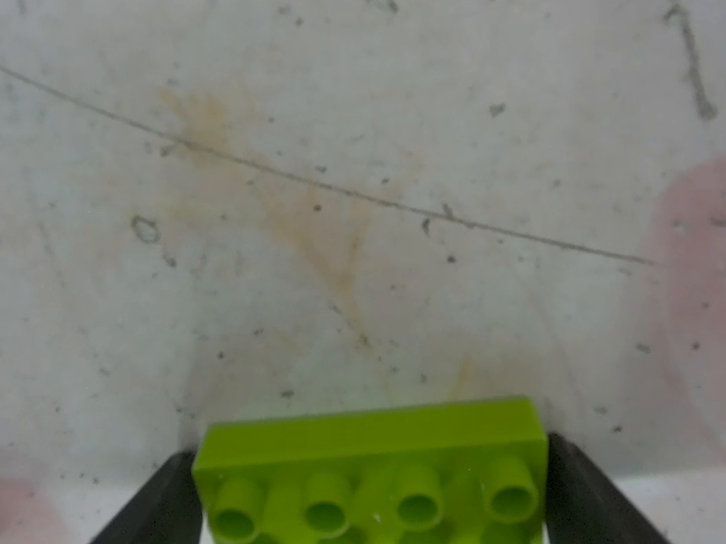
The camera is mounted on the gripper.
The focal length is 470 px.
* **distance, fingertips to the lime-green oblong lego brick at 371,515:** 0.7 centimetres
